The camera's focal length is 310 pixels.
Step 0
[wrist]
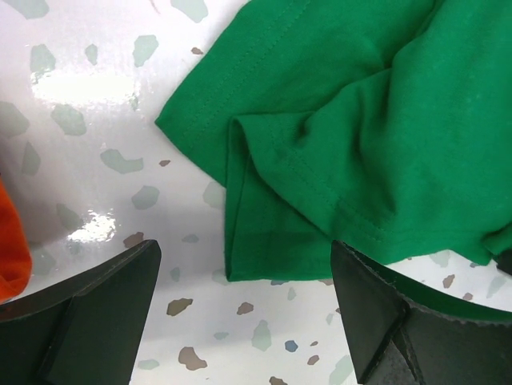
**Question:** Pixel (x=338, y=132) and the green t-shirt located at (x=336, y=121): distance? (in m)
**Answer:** 0.006 m

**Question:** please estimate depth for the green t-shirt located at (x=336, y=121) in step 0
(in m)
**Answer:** 0.151 m

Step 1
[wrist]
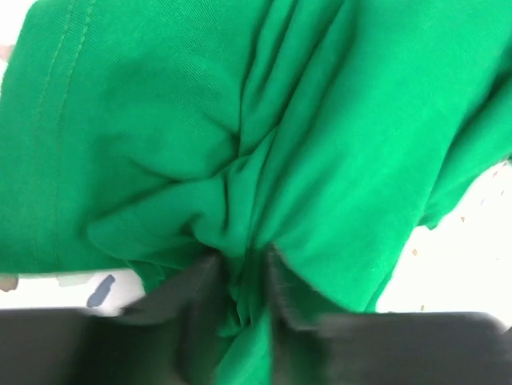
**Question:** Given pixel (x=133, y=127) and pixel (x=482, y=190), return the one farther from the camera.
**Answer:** pixel (x=482, y=190)

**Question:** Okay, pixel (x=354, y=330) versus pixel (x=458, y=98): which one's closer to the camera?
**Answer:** pixel (x=354, y=330)

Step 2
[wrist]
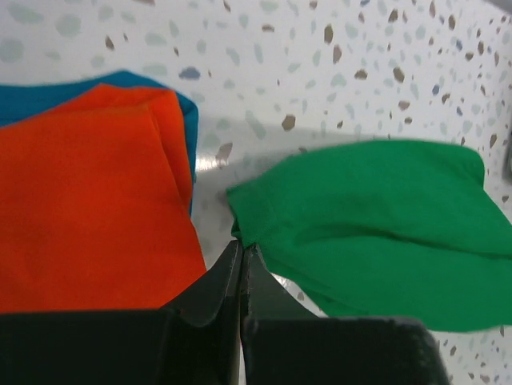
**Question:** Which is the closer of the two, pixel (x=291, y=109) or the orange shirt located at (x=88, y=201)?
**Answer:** the orange shirt located at (x=88, y=201)

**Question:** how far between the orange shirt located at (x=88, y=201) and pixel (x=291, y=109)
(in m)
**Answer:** 0.212 m

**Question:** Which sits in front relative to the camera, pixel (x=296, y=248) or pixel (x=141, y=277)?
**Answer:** pixel (x=141, y=277)

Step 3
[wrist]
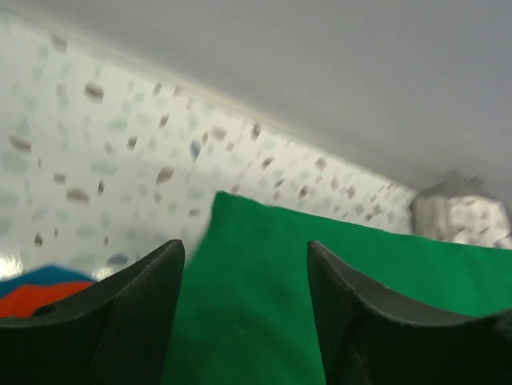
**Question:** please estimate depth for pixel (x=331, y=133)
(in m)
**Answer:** 0.512 m

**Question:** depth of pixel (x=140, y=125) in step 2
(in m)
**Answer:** 0.217 m

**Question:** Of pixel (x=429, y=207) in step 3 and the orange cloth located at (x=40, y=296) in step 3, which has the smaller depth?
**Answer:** the orange cloth located at (x=40, y=296) in step 3

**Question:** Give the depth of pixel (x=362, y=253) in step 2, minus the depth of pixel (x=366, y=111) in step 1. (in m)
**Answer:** 0.204 m

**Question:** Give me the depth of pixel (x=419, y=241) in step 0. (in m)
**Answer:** 0.167 m

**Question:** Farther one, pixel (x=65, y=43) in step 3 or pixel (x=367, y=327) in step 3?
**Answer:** pixel (x=65, y=43) in step 3

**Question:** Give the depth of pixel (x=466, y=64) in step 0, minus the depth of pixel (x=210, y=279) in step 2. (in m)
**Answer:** 0.047 m

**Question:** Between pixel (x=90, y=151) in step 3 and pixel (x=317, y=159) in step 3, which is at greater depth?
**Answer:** pixel (x=317, y=159) in step 3

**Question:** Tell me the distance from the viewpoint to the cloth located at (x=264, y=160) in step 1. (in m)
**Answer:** 0.122 m

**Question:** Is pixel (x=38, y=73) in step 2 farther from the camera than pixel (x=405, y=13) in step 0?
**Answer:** yes

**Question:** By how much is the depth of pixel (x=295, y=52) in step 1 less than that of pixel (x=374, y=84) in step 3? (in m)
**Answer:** 0.288 m

